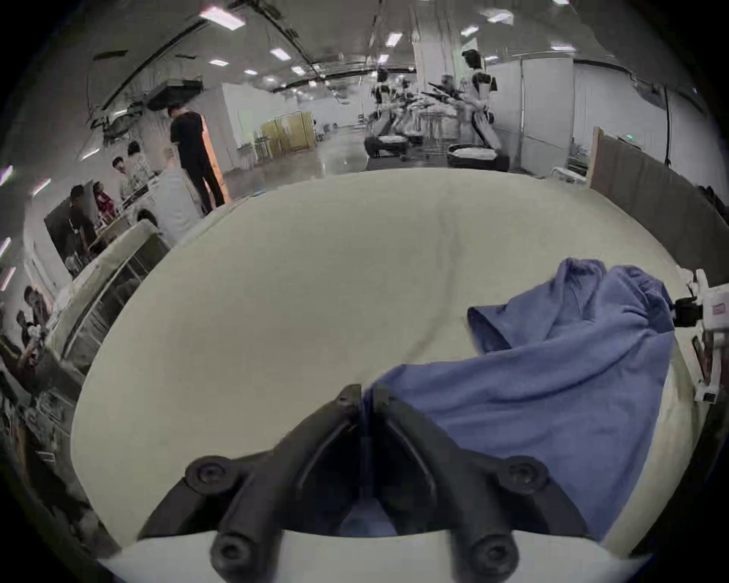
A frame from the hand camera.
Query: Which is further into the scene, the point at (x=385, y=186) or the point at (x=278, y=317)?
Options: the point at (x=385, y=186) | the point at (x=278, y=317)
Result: the point at (x=385, y=186)
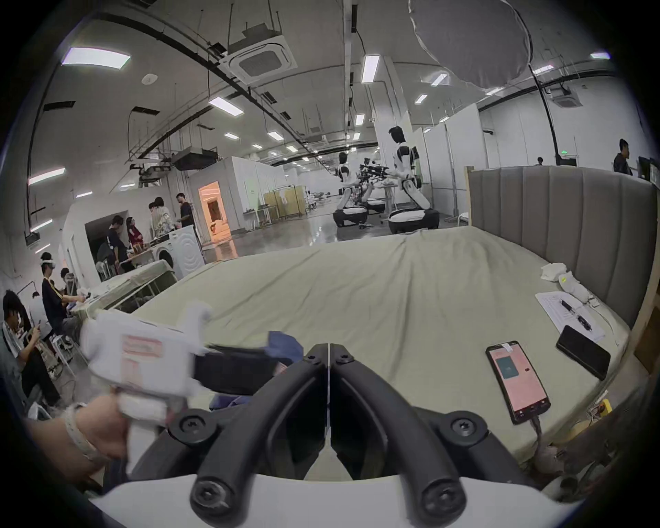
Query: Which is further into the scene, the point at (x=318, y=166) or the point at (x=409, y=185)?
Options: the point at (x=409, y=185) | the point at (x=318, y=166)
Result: the point at (x=318, y=166)
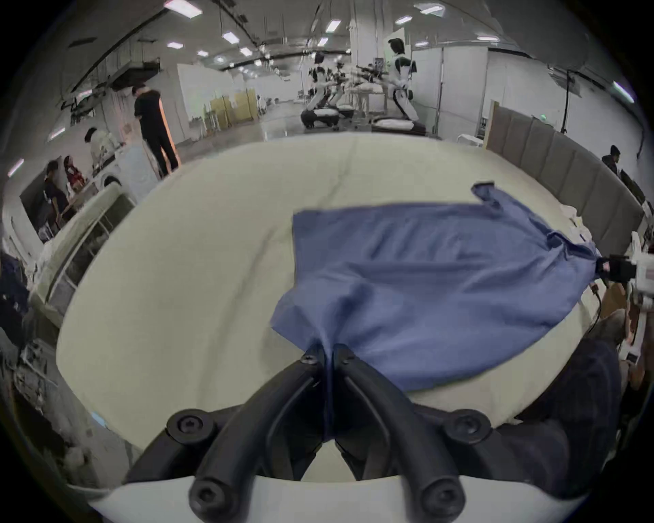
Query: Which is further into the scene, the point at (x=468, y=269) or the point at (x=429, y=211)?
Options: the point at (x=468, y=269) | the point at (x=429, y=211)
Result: the point at (x=429, y=211)
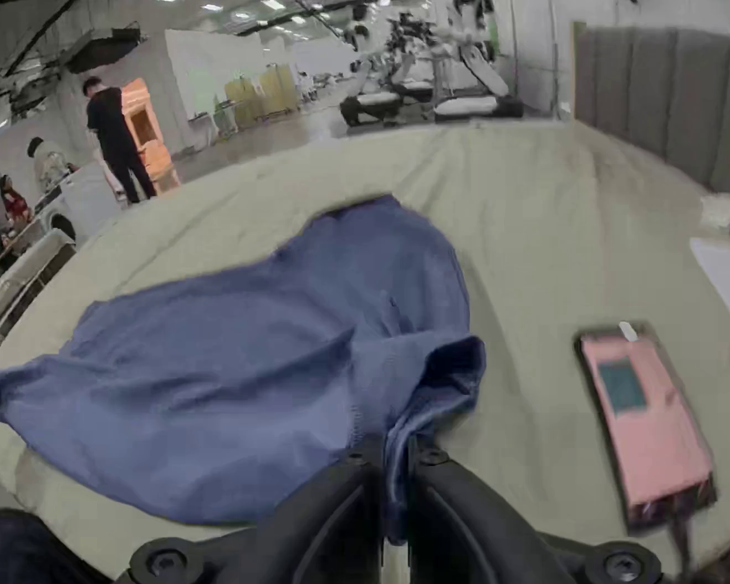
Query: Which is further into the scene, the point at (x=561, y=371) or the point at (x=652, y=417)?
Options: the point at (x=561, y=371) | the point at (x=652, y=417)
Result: the point at (x=561, y=371)
